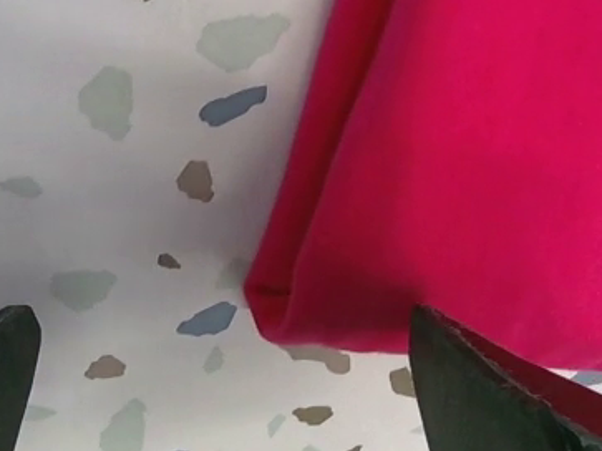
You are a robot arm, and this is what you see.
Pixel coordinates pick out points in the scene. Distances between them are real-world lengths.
### Calculate the distance from the spot at (516, 247) to the spot at (509, 324).
The Euclidean distance from the spot at (516, 247) to the spot at (509, 324) measures 2.3 cm.

### In this photo, does the spot at (130, 373) lie less than 40 cm from the point the shot was taken from? (Y/N)
Y

### From the camera's point of view, is the spot at (115, 158) more than 6 cm away? (Y/N)
Y

